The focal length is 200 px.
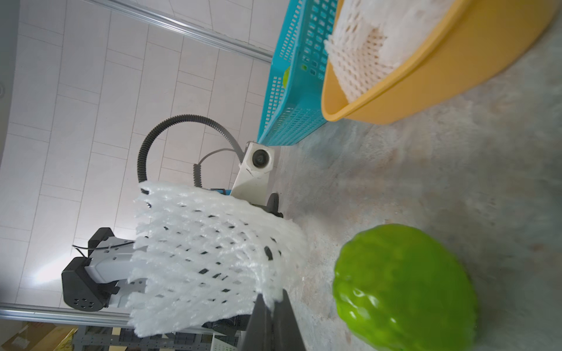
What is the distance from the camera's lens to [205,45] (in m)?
0.739

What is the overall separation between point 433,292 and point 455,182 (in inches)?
3.15

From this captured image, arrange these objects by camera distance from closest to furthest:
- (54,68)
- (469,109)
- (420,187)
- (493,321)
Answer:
(493,321) → (469,109) → (420,187) → (54,68)

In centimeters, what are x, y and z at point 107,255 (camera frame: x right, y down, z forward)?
(-28.9, 11.4, 34.5)

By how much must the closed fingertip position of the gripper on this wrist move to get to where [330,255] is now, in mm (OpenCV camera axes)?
(82, 40, 182)

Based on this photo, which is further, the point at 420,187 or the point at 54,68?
the point at 54,68

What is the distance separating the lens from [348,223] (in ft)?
0.816

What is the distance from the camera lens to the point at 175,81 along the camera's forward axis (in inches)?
29.00

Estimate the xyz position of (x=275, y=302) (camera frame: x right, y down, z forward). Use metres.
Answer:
(0.001, 0.045, 0.082)

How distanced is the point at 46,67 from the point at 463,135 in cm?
110.8

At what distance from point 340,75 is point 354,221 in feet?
0.516

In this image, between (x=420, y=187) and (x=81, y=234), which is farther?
(x=81, y=234)

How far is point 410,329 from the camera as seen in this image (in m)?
0.098

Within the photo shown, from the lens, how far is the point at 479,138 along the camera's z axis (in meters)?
0.128

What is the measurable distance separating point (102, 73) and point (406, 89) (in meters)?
0.948

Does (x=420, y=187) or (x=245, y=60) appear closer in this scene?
(x=420, y=187)

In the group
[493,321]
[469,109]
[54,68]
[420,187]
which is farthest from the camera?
[54,68]

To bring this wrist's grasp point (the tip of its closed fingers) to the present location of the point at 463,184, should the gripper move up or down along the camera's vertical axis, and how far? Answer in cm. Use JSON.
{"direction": "up", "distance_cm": 5.2}

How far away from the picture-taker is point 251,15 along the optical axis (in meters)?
0.613

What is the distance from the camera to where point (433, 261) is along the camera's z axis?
0.105 m

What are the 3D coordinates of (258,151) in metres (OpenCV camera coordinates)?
(-0.020, -0.047, 0.285)

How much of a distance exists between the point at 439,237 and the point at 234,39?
0.838 metres

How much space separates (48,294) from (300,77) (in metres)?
1.098

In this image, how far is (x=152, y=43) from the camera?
0.712 metres

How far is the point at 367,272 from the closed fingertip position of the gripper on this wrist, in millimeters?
57

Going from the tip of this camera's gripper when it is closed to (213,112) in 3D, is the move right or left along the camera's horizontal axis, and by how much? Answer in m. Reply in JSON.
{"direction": "left", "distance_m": 0.231}

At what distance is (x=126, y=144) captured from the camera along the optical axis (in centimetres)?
73.1
